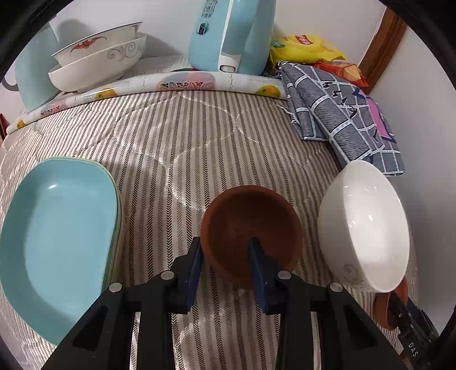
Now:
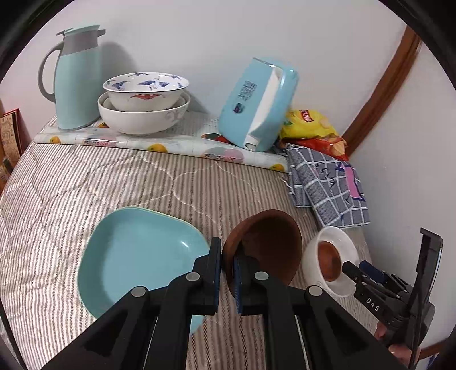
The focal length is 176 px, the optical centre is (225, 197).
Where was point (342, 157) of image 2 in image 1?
[359, 83]
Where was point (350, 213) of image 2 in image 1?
[380, 156]
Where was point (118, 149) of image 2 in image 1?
[69, 109]
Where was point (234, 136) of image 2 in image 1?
[204, 61]
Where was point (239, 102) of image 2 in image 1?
[202, 23]
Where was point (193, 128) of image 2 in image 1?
[159, 68]
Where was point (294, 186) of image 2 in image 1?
[296, 111]
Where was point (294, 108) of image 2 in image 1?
[287, 34]
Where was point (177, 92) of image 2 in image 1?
[123, 31]
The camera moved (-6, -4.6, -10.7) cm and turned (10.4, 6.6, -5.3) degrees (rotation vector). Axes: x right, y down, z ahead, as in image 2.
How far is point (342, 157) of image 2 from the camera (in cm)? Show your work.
In image 1: (359, 83)
Lens distortion: too large to triangulate
Depth ≈ 36.7 cm
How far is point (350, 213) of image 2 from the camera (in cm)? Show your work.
In image 1: (380, 156)
Lens distortion: too large to triangulate
Depth ≈ 36.3 cm
